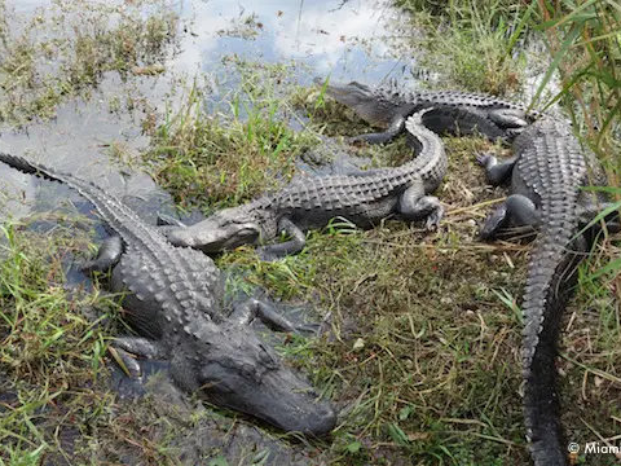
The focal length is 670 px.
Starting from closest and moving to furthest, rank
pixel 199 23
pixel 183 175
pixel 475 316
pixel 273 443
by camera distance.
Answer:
pixel 273 443 → pixel 475 316 → pixel 183 175 → pixel 199 23

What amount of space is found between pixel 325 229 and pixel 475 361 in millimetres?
1705

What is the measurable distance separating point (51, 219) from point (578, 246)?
12.2 ft

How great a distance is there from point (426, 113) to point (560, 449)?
12.9 ft

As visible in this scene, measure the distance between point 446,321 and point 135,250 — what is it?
6.77 ft

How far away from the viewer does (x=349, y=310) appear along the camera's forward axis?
436 cm

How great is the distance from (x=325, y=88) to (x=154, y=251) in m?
2.84

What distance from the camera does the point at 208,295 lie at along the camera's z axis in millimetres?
4163

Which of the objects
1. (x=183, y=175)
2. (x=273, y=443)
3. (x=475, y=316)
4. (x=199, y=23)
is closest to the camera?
(x=273, y=443)

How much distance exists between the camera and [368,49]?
26.0 feet

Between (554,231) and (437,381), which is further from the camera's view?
(554,231)

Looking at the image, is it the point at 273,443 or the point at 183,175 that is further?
the point at 183,175

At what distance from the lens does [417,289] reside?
14.7 feet

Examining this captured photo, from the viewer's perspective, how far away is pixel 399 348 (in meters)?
3.99

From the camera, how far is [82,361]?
3843 mm

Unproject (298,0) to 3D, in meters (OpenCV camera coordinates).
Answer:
(-0.16, -3.04, 8.83)

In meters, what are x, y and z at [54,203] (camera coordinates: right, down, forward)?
(-1.97, -0.22, 5.11)

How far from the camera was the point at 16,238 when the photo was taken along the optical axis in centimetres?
443

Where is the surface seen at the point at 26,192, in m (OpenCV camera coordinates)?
(-2.23, -0.32, 5.19)

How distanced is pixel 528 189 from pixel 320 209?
1589 millimetres

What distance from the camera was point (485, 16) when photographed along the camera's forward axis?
7.60 meters

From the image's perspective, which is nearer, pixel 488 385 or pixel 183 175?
pixel 488 385

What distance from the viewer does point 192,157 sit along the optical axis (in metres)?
5.64
